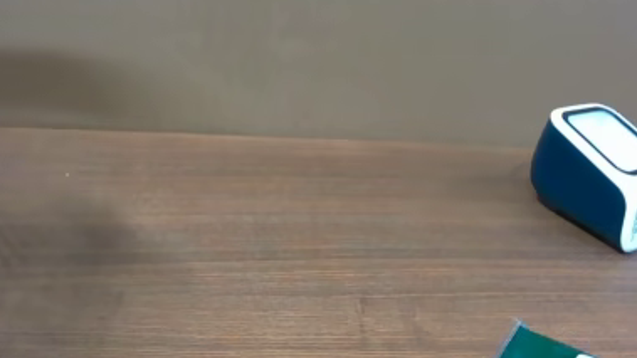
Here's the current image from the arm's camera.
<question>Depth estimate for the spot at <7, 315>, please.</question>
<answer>~33.8 centimeters</answer>
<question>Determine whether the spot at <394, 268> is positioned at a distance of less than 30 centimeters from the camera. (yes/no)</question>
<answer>no</answer>
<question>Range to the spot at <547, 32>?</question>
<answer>~60.5 centimeters</answer>
